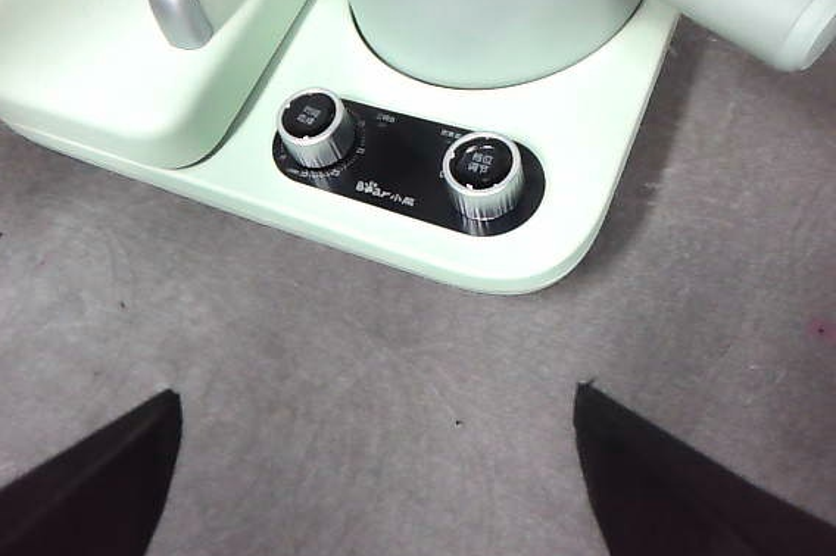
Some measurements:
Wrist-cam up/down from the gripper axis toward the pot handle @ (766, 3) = Up
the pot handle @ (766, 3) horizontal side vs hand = Right
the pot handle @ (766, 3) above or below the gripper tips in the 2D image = Above
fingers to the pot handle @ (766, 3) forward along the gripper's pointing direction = 0.145 m
